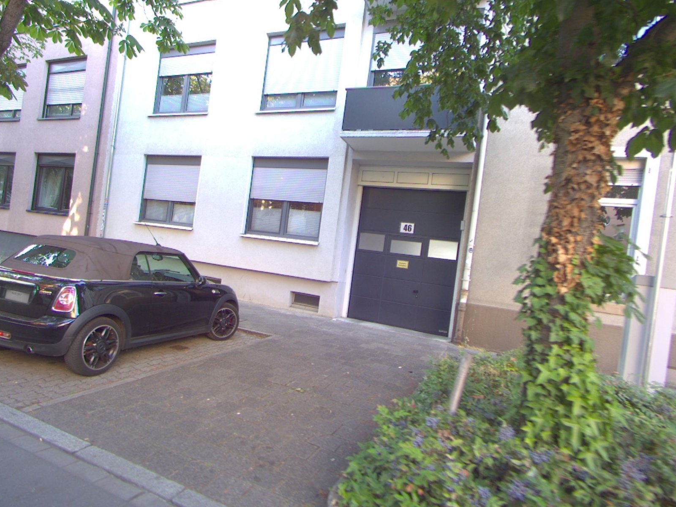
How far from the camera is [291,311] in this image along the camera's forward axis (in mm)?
9804

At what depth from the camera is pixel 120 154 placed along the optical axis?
12.1 metres

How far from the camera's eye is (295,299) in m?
9.97

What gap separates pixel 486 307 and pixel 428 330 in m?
1.47

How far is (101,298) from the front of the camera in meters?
4.37

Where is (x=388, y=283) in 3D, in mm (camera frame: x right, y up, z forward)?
(1154, -662, 9601)

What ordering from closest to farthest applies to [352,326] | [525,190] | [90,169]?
[525,190], [352,326], [90,169]

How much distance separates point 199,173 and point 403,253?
582 centimetres

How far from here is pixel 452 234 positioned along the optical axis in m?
9.17

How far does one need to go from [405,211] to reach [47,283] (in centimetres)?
715

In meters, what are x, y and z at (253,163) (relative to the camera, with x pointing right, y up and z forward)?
(-2.12, 2.17, 10.44)

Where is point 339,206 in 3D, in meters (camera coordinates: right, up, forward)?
(0.04, 1.00, 9.36)

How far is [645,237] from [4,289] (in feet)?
30.5

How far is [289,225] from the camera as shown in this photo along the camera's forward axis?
10091 millimetres

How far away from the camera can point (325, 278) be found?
942 cm

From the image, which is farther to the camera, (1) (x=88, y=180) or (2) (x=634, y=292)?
(1) (x=88, y=180)

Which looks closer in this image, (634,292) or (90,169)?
(634,292)

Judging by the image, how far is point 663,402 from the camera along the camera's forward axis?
410 centimetres

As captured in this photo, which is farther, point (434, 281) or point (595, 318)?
point (434, 281)

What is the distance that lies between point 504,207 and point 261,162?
5691 millimetres

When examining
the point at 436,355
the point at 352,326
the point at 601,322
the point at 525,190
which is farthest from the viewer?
the point at 352,326

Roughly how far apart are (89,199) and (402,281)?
964 cm

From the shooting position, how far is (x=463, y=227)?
28.4ft
